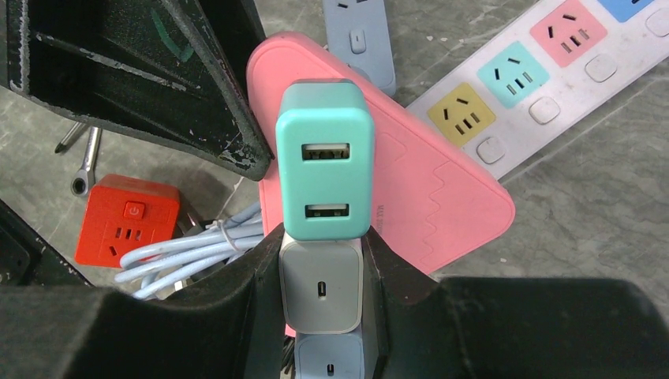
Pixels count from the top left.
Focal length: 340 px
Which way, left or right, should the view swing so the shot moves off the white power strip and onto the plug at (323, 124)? left
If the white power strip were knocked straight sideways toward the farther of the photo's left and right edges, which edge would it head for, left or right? left
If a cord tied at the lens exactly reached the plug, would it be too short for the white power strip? yes
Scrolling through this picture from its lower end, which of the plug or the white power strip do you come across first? the plug
